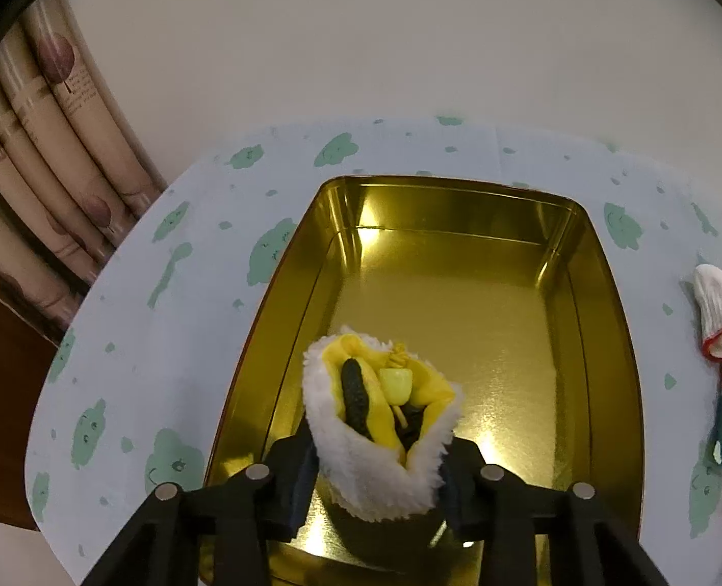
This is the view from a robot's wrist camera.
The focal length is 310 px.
Find the distance between pixel <523, 195> and the camera. I need it in millimetres. Tell me briefly.
=> Its depth is about 179mm.
How distant is the gold tin at <599, 262> from pixel <438, 87>? I need it in millimetres. Tell me briefly.
=> About 292mm apart.
What is the depth value of the gold tin at <599, 262>? I need it in millimetres. Tell me briefly.
=> It's roughly 140mm from the lens.
Say which is more distant from the camera: pixel <438, 87> or pixel <476, 350>. Tell me briefly.
=> Looks like pixel <438, 87>.
Is pixel <569, 143> less than 640mm from the camera?
=> yes
